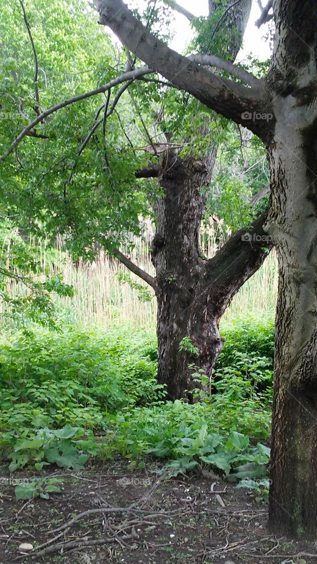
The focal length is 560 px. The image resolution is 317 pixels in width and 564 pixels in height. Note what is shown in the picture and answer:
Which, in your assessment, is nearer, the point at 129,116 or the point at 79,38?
the point at 129,116

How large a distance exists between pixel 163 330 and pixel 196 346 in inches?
19.9

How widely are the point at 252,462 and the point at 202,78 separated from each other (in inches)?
97.9

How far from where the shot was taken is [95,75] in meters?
5.02

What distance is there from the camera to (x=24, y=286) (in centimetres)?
1160

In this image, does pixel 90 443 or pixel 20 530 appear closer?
pixel 20 530

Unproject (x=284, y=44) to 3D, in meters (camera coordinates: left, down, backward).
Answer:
(-0.68, -1.27, -3.09)

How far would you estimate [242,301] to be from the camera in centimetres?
1204

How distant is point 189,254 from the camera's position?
6.97m

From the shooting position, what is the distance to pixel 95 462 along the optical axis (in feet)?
13.9

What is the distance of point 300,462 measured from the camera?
2.86 metres

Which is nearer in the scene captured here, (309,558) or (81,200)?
(309,558)

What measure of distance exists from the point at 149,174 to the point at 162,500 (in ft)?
14.5

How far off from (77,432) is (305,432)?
221 centimetres

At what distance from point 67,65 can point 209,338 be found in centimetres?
1306

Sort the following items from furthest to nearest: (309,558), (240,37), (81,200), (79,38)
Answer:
(79,38) > (240,37) > (81,200) > (309,558)

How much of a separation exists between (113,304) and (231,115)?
8.78 m

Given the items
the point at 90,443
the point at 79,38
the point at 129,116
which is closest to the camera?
the point at 90,443

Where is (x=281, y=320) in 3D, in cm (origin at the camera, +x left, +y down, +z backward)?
(-68, 21, -309)

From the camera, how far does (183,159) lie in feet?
22.2

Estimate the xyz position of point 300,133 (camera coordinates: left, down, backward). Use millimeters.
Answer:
(-754, -782, -3017)

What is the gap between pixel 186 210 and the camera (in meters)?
6.94

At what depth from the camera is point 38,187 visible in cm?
499
